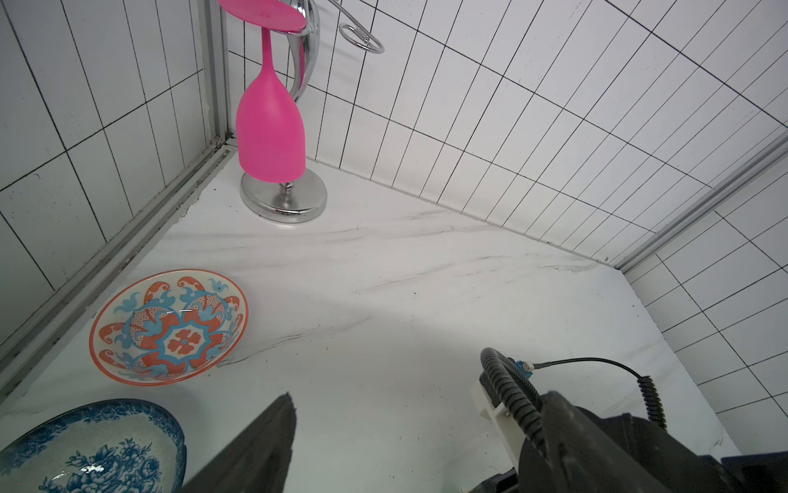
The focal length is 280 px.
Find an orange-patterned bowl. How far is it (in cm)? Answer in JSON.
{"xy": [170, 324], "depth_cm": 31.1}
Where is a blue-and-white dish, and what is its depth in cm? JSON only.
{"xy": [111, 447], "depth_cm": 23.5}
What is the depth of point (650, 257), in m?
0.819
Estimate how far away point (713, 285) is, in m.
0.671
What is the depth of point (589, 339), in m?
0.593
